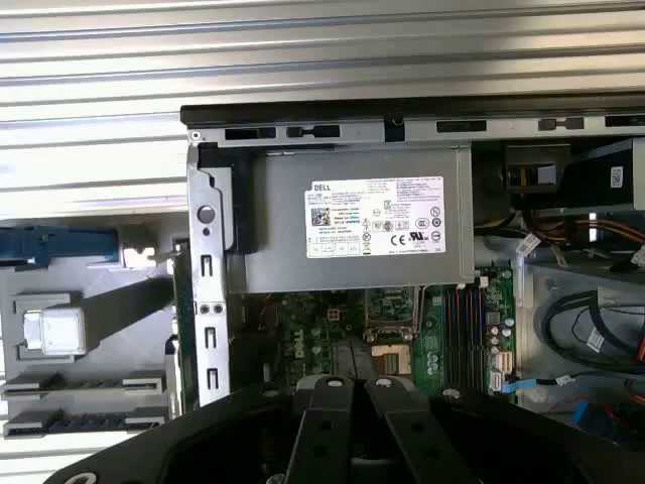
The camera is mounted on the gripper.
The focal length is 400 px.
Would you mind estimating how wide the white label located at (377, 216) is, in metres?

0.043

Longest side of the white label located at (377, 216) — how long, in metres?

0.078

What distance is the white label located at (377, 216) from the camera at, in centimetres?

22.3

